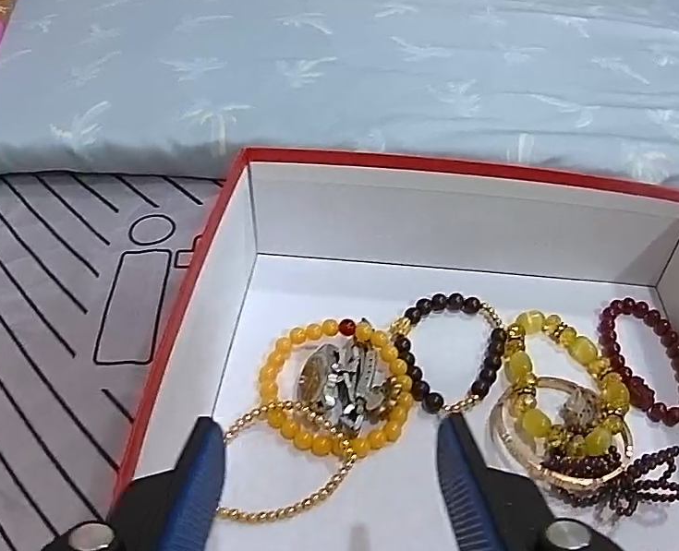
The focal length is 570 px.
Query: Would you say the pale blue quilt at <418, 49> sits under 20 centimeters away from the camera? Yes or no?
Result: no
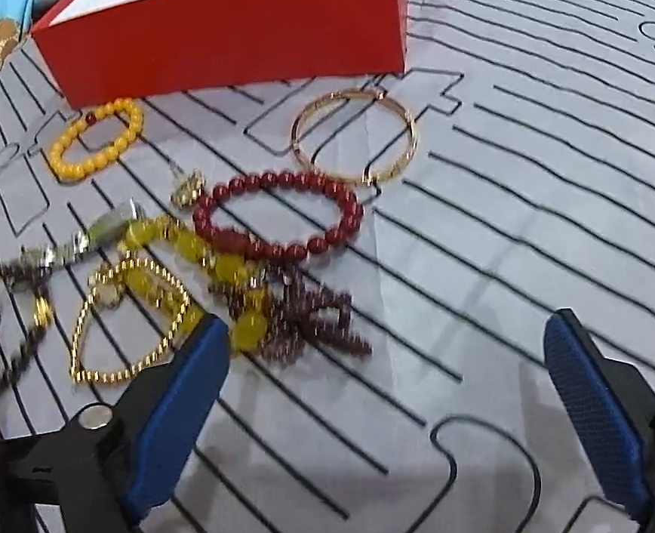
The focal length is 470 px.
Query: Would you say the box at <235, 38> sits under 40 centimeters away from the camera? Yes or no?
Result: yes
